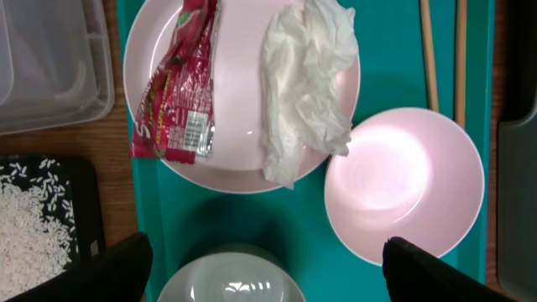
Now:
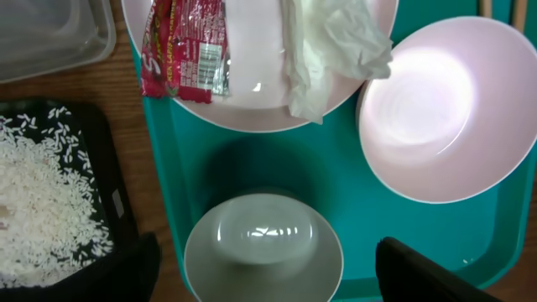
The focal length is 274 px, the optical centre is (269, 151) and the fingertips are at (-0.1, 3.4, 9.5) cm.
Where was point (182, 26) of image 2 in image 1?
[174, 96]
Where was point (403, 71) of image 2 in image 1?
[367, 145]
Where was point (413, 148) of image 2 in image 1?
[377, 212]
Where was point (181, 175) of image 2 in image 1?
[161, 230]
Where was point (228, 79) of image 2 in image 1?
[211, 143]
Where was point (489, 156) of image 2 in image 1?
[443, 224]
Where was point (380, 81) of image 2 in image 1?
[342, 156]
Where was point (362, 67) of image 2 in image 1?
[327, 143]
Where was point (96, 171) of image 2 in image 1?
[77, 221]
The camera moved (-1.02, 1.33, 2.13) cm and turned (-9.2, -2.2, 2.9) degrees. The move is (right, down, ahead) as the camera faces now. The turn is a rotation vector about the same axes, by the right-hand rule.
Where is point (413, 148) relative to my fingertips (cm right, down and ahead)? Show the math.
In image 1: (377, 212)
Lens distortion: small
Without the rotation = (377, 212) rotated by (9.2, 2.2, -2.9) degrees = (389, 162)
Shift in x = 389 - 413 = -24 px
Pixels from centre = 389 - 269 = 120 px
Depth = (focal length * move right - pixels from centre * move ahead) / shift = (274 * (-1.02) - 120 * 2.13) / (-24) = (-279.48 - 255.6) / (-24) = -535.08 / (-24) = 22.3 cm
Right of the camera = (x - centre x) * depth / focal length = (413 - 269) * 22.3 / 274 = 11.7 cm
Down from the camera = (y - centre y) * depth / focal length = (148 - 151) * 22.3 / 274 = -0.2 cm
From the fingertips = (right, down, depth) - fingertips = (11.7, -0.2, 22.3) - (-0.1, 3.4, 9.5) = (11.8, -3.6, 12.8) cm
Would the fingertips close on that exact spot? no
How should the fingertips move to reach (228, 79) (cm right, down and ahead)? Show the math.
In image 1: (211, 143)
Lens distortion: small
Without the rotation = (211, 143) rotated by (9.2, 2.2, -2.9) degrees = (220, 101)
Shift in y = 101 - 79 = 22 px
Pixels from centre = 101 - 151 = -50 px
Depth = (focal length * move down - pixels from centre * move ahead) / shift = (274 * 1.33 - (-50) * 2.13) / 22 = (364.42 - (-106.5)) / 22 = 470.92 / 22 = 21.4 cm
Right of the camera = (x - centre x) * depth / focal length = (228 - 269) * 21.4 / 274 = -3.2 cm
Down from the camera = (y - centre y) * depth / focal length = (79 - 151) * 21.4 / 274 = -5.6 cm
From the fingertips = (right, down, depth) - fingertips = (-3.2, -5.6, 21.4) - (-0.1, 3.4, 9.5) = (-3.1, -9.0, 11.9) cm
Would the fingertips close on that exact spot? no
